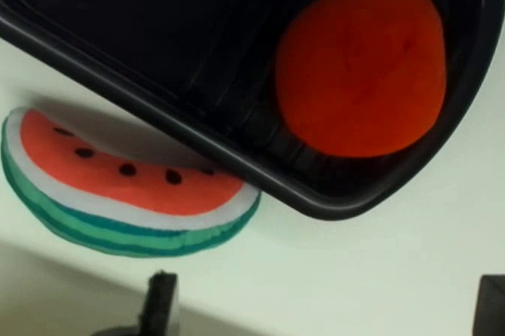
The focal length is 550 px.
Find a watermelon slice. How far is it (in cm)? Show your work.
Pixel: (136, 209)
Opposite edges: (2, 159), (234, 235)
Size in the image = √((234 − 2)² + (235 − 159)²) = 244 px
True size ≈ 11.8 cm
Depth = focal length × true size ÷ size in the image = 550 × 11.8 ÷ 244 = 26.6 cm
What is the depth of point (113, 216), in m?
0.257
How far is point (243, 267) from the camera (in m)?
0.328
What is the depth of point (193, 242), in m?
0.274
